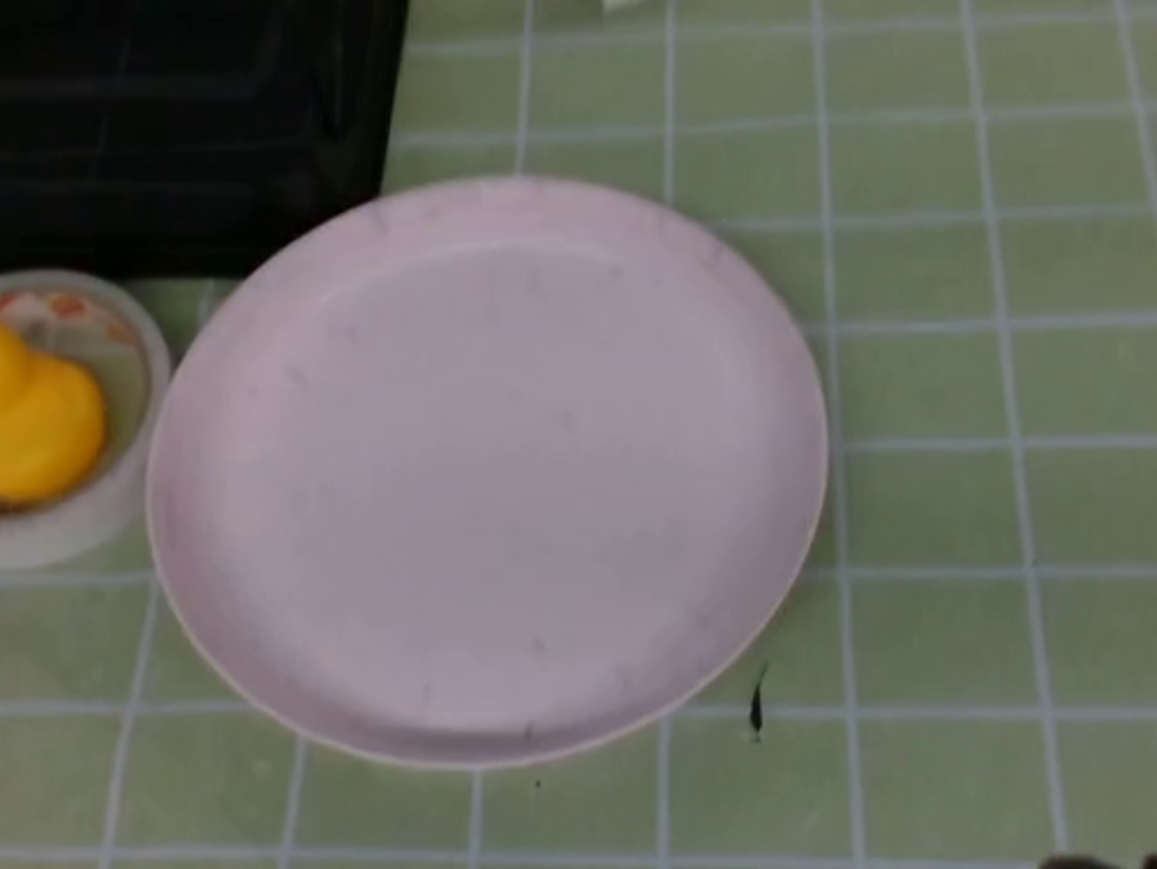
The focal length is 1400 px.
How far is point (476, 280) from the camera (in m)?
0.430
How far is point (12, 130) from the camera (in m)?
0.430
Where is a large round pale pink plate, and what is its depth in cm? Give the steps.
Position in the image: (490, 456)
Edge pixels: (151, 471), (825, 471)
Size in the image = 825 - 151 = 674 px
True size ≈ 19.1 cm
Distance = focal length × true size / size in the image = 1400 × 19.1 / 674 = 39.7 cm
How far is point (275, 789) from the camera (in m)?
0.367
